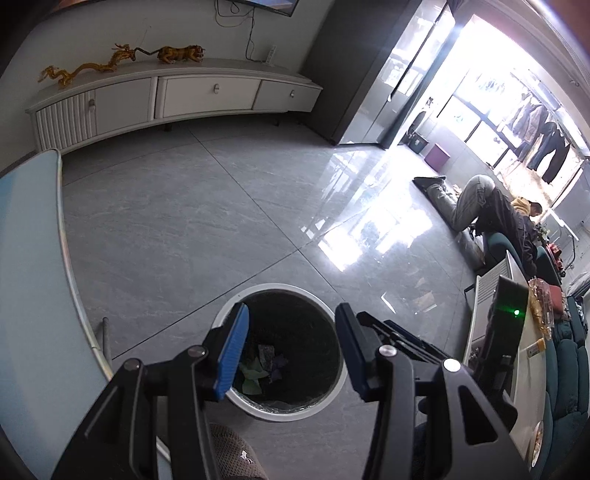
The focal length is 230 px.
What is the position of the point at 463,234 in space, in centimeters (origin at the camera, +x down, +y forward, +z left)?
(-14.5, 178.9, -172.1)

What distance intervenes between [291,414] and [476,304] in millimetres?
1225

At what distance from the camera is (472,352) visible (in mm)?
743

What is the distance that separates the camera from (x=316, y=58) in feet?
4.25

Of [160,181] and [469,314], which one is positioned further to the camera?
[469,314]

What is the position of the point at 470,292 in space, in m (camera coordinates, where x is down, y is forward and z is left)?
(0.310, 1.212, -1.260)

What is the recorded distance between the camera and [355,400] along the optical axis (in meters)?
0.57

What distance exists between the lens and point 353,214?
1.14 meters

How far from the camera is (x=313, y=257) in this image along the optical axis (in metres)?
0.86

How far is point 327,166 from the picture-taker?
4.435 feet

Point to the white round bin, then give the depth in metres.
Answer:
[295, 345], 0.489 metres

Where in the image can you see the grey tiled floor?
(184,229)

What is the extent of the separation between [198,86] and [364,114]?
1.20m

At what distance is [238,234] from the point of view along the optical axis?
0.79 metres

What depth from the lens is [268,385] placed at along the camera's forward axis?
0.46 metres

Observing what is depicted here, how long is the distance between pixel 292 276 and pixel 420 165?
278.9cm

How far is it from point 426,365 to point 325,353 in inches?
15.10

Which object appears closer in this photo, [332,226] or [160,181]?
[160,181]

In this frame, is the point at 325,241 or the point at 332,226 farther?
the point at 332,226
